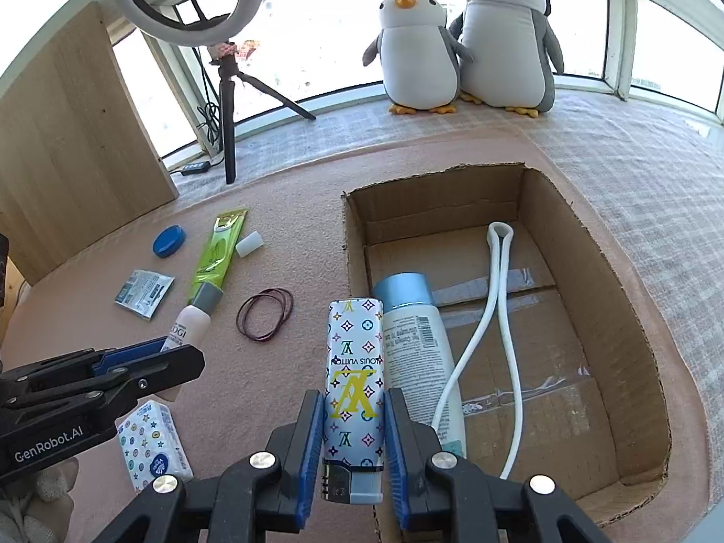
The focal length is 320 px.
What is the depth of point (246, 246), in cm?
32.2
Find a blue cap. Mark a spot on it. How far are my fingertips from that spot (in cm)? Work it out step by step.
Where the fingertips would meet: at (355, 404), depth ≈ 12.9 cm
Blue cap: at (404, 289), depth ≈ 22.0 cm
Ahead = object depth - fingertip depth = 22.0 - 12.9 = 9.1 cm
Right of the fingertips ≈ 3.5 cm
Down from the fingertips ≈ -5.5 cm
Total distance = √(ahead² + right² + down²) = √(9.1² + 3.5² + (-5.5)²) = 11.2 cm
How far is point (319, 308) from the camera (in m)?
0.272
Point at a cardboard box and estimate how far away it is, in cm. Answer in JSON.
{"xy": [596, 431], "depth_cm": 16.2}
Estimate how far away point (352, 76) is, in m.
0.469
